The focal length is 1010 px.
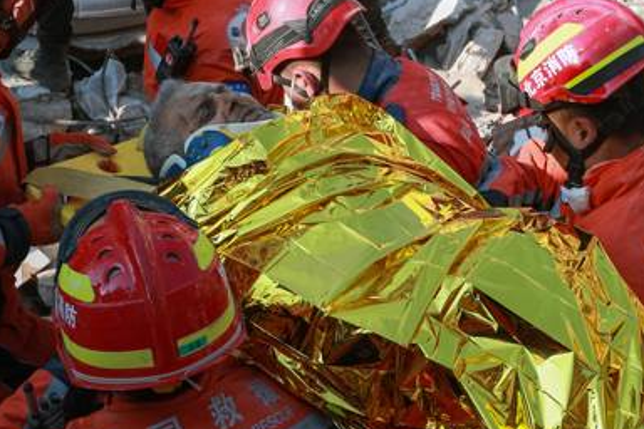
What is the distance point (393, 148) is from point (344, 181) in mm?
281

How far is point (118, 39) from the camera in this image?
598 cm

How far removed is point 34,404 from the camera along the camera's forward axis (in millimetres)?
2322

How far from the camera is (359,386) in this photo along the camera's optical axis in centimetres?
227

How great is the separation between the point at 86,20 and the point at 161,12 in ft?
5.83

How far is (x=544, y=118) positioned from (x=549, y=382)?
122 centimetres

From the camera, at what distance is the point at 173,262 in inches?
81.6

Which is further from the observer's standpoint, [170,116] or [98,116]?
[98,116]

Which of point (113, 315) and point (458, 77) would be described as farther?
point (458, 77)

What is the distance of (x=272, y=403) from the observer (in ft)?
7.23

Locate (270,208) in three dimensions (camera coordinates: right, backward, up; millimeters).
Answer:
(-129, -2551, 15)

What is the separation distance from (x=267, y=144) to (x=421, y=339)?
0.87 metres

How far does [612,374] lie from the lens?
2.10 m

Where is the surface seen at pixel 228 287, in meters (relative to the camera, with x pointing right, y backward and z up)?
(-0.20, -2.18, -0.16)

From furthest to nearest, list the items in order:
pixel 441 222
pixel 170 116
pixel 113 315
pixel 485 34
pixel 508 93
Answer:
pixel 485 34 → pixel 508 93 → pixel 170 116 → pixel 441 222 → pixel 113 315

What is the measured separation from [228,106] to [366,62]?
0.50m

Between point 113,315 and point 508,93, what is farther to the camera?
point 508,93

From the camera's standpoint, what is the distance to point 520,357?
2.12 meters

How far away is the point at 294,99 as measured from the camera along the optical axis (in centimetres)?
344

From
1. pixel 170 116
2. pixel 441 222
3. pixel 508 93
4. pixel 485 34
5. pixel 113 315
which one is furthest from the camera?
pixel 485 34

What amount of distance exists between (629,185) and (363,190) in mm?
869

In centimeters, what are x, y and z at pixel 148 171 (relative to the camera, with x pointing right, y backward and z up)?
(-58, -337, 14)

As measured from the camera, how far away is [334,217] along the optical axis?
8.08ft
